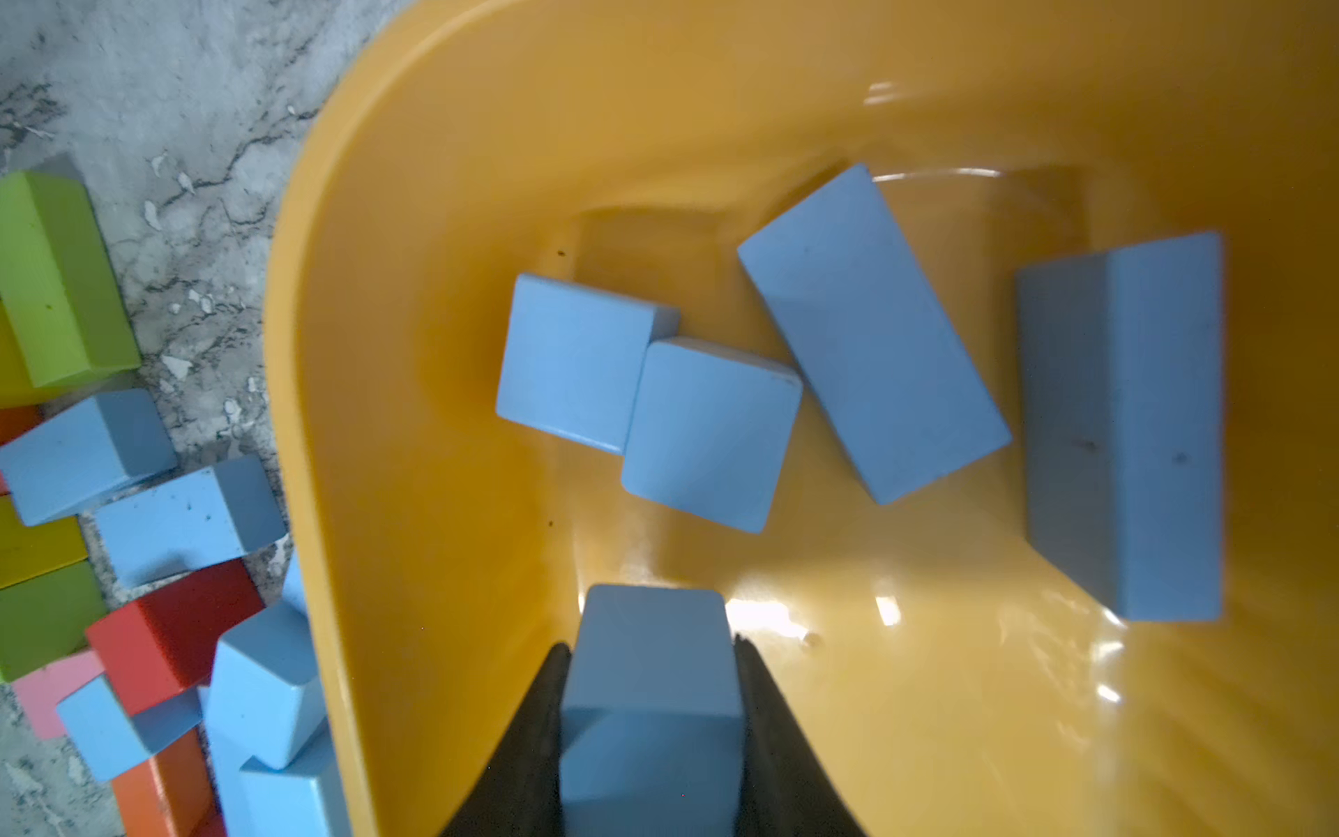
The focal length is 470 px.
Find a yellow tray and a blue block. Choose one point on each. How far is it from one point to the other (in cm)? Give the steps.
Yellow tray: at (434, 217), depth ≈ 8.0 cm
Blue block: at (651, 695), depth ≈ 7.2 cm
Difference in the image plane ≈ 8.1 cm
Depth difference = 8.0 − 7.2 = 0.8 cm
Straight-line distance = √(difference in the image plane² + depth difference²) = √(8.1² + 0.8²) = 8.1 cm
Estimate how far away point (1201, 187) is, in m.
0.082
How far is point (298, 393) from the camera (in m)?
0.071
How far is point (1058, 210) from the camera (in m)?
0.098
